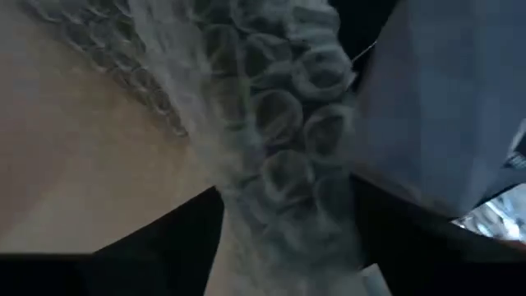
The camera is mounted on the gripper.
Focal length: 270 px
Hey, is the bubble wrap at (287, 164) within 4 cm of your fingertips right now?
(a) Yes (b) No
(a) Yes

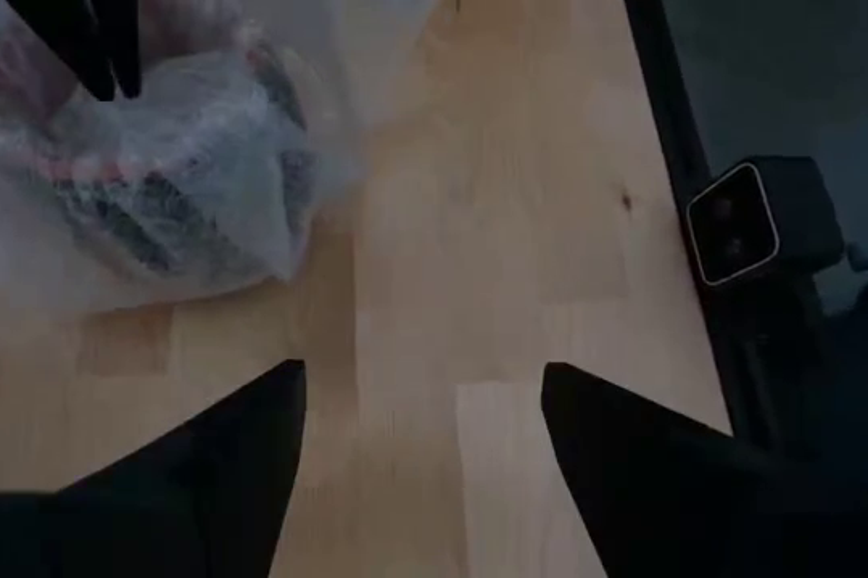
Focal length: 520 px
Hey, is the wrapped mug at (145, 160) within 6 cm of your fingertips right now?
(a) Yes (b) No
(b) No

